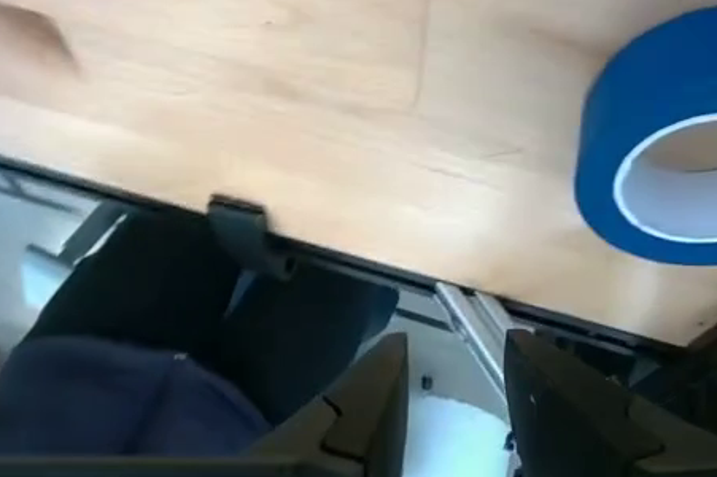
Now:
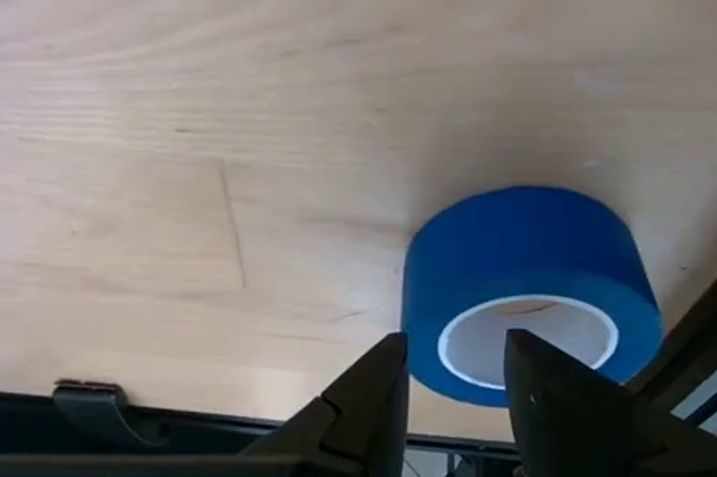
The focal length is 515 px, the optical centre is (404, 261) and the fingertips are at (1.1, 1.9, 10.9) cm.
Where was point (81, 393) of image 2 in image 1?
[231, 211]
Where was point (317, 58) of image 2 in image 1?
out of view
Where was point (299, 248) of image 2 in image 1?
[483, 64]
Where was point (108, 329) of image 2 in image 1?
[271, 142]
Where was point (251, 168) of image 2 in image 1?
out of view
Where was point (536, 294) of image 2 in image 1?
out of view
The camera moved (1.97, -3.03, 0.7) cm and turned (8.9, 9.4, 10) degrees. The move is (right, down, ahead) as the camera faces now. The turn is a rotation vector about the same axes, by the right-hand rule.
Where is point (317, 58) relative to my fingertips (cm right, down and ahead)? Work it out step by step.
Match in image 1: out of view, so can't triangulate
Depth by eye ≈ 10.0 cm
Right of the camera = (x - centre x) * depth / focal length = (317 - 404) * 10.0 / 515 = -1.7 cm
Down from the camera = (y - centre y) * depth / focal length = (58 - 261) * 10.0 / 515 = -3.9 cm
Offset = (right, down, depth) - fingertips = (-1.7, -3.9, 10.0) - (1.1, 1.9, 10.9) = (-2.8, -5.8, -0.9) cm
Would closing now pinch that exact spot? no
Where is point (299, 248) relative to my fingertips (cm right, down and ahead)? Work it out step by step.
Match in image 1: (483, 64)
Lens distortion: small
Corrected for the turn = (483, 64) rotated by (-8.9, -9.4, -10) degrees = (370, 149)
Shift in y = 149 - 248 = -99 px
Pixels from centre = 149 - 261 = -112 px
Depth = (focal length * move down - pixels from centre * move ahead) / shift = (515 * (-3.03) - (-112) * 0.7) / (-99) = (-1560.45 - (-78.4)) / (-99) = -1482.05 / (-99) = 15.0 cm
Right of the camera = (x - centre x) * depth / focal length = (299 - 404) * 15.0 / 515 = -3.1 cm
Down from the camera = (y - centre y) * depth / focal length = (248 - 261) * 15.0 / 515 = -0.4 cm
Offset = (right, down, depth) - fingertips = (-3.1, -0.4, 15.0) - (1.1, 1.9, 10.9) = (-4.2, -2.3, 4.1) cm
Would closing now pinch that exact spot? no
